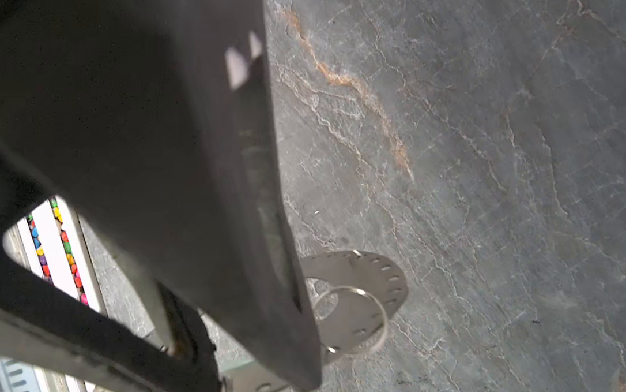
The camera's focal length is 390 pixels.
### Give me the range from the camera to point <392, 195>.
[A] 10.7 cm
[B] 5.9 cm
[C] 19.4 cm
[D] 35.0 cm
D

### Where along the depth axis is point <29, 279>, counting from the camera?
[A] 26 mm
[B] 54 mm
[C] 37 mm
B

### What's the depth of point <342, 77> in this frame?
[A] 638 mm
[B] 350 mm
B

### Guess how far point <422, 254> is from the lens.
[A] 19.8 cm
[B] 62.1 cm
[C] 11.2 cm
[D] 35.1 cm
D

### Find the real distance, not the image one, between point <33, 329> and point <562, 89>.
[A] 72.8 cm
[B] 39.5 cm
B

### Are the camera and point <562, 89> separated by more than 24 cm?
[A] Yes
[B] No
A

